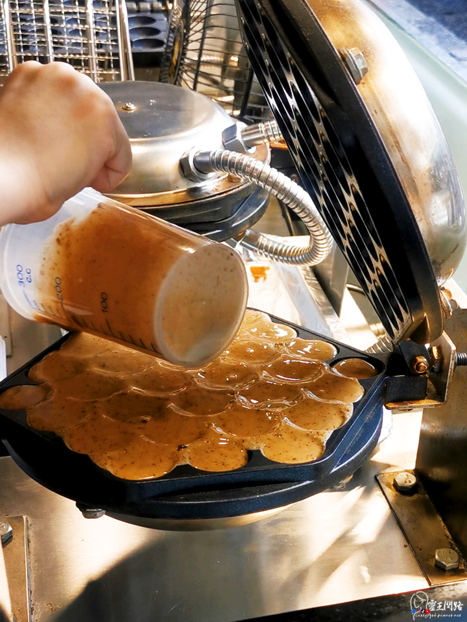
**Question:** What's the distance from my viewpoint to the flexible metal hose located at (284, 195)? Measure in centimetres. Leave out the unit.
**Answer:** 63.6

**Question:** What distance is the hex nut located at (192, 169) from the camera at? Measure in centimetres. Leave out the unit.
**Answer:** 63.5

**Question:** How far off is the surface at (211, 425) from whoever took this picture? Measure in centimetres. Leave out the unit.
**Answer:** 49.3

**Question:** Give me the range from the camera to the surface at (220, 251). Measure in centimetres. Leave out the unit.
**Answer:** 48.4

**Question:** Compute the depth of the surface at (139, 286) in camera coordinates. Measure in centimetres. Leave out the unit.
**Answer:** 47.3

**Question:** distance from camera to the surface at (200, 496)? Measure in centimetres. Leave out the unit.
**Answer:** 45.1

